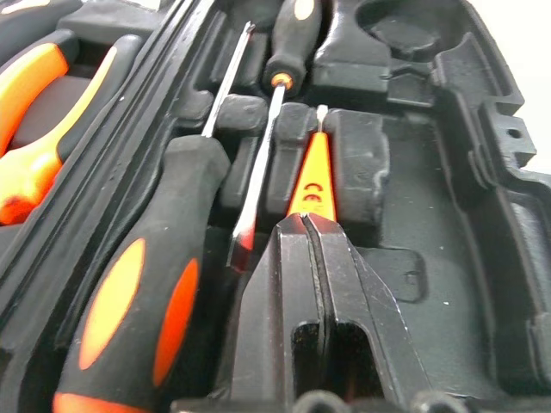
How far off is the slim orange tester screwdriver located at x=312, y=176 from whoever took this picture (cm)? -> The camera is 11.3 centimeters from the slim orange tester screwdriver located at x=312, y=176.
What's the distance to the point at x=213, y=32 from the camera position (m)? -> About 0.162 meters from the camera.
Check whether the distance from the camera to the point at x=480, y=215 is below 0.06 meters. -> nope
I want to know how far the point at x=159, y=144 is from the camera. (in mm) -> 117 millimeters from the camera.
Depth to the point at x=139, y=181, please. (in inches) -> 4.2 inches, roughly.
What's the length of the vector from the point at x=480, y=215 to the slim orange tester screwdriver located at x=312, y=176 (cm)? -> I'd say 6.2 centimeters.
